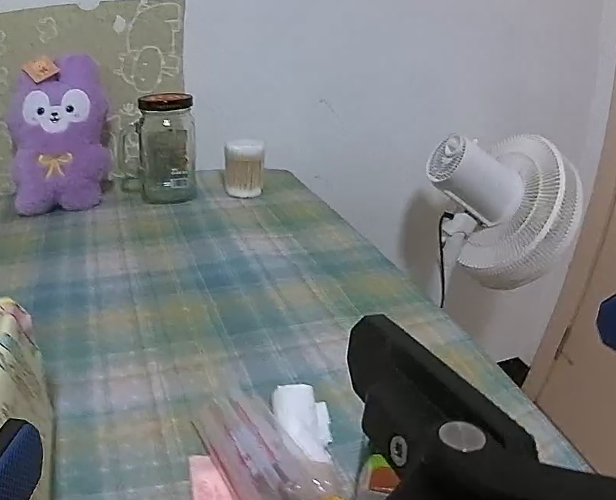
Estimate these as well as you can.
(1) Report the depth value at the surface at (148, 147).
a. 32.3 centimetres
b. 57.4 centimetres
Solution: b.
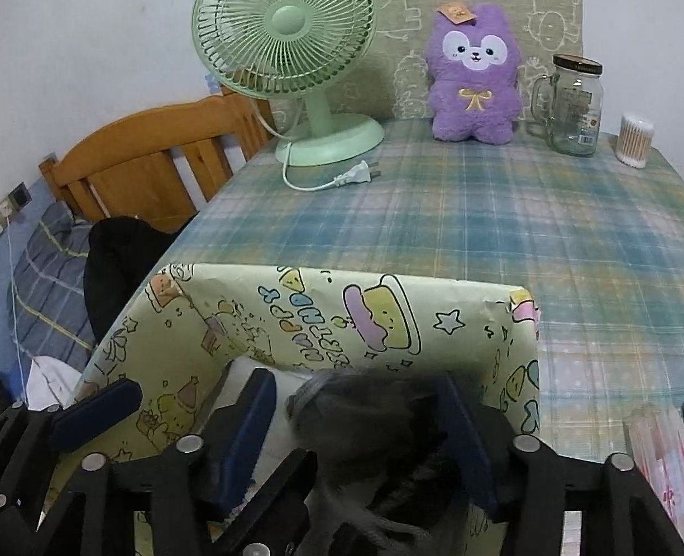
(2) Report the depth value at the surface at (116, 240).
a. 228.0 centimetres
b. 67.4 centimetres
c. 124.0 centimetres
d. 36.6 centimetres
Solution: b.
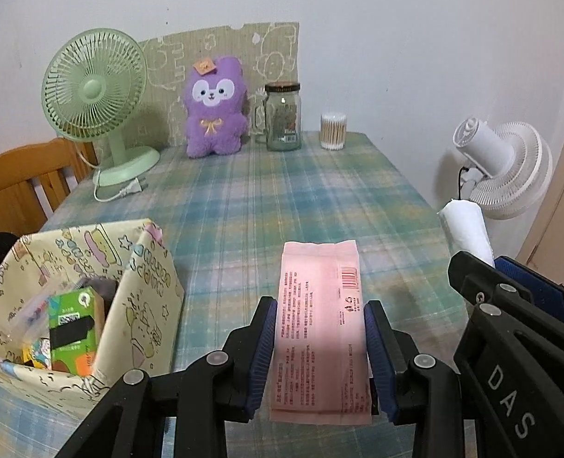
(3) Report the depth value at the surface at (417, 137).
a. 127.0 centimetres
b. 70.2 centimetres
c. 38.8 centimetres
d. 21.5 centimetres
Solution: b.
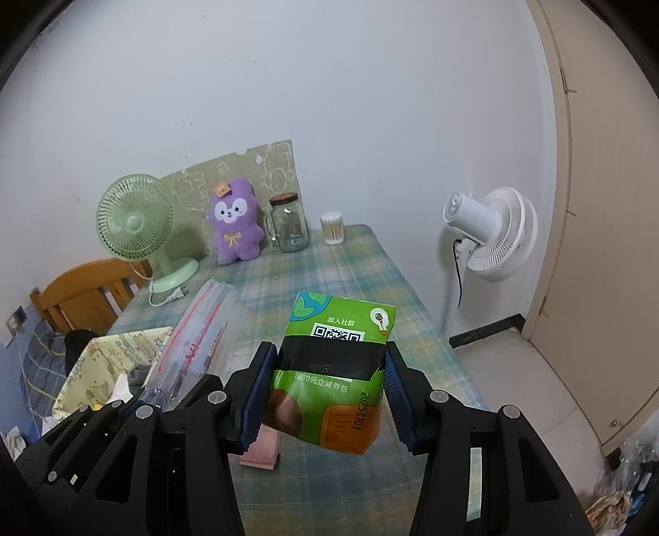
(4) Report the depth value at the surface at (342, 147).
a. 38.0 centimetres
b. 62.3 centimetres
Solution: b.
